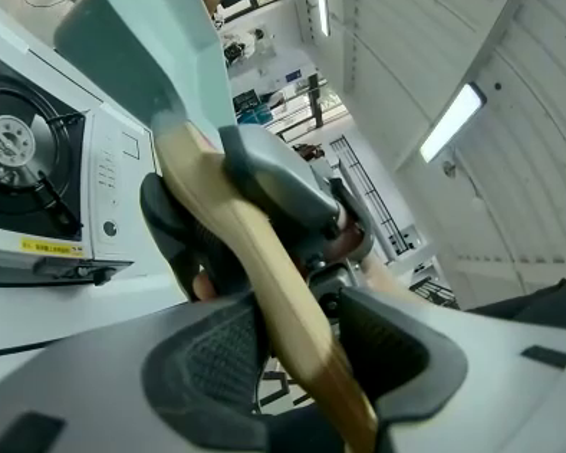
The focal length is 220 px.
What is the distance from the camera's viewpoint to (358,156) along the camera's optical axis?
4.586 m

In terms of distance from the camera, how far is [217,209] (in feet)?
0.278

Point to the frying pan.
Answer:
[148,15]

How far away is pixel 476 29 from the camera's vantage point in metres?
0.832

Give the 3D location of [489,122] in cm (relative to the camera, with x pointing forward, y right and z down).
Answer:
(129.2, 183.7, -85.0)

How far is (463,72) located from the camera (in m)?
1.054

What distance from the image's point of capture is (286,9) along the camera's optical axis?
293.6 centimetres

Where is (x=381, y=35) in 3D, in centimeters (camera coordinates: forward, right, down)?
(188.4, 121.2, -235.2)

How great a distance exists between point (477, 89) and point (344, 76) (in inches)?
111.02

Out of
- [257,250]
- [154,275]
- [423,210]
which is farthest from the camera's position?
[423,210]

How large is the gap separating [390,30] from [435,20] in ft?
2.525

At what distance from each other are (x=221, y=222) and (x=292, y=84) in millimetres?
4948

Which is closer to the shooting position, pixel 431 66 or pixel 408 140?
pixel 431 66

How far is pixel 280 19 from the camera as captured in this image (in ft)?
10.073

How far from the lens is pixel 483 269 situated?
2.274 meters

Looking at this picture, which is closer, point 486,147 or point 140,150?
point 140,150

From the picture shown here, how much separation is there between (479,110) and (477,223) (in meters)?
1.733

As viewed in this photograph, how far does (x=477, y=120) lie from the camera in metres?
1.403
